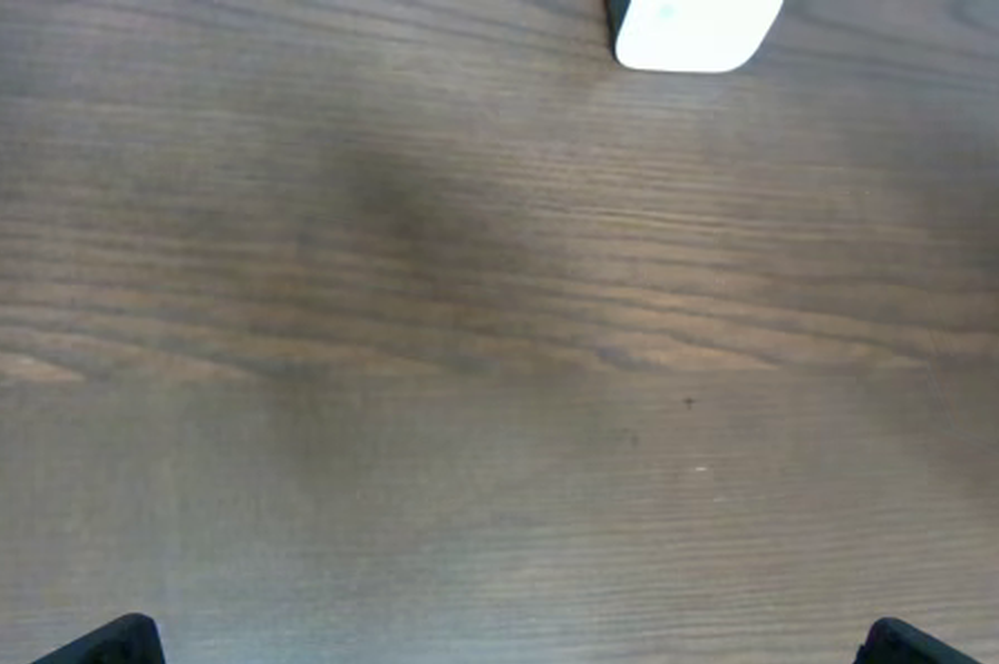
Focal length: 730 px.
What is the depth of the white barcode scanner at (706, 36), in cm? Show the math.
Actual size ≈ 8.7 cm
Edge pixels: (616, 36), (763, 36)
Size in the image = 763 − 616 = 147 px
Depth = focal length × actual size ÷ size in the image = 730 × 8.7 ÷ 147 = 43.2 cm
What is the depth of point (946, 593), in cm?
38.6
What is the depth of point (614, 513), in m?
0.357
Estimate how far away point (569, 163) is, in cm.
40.2
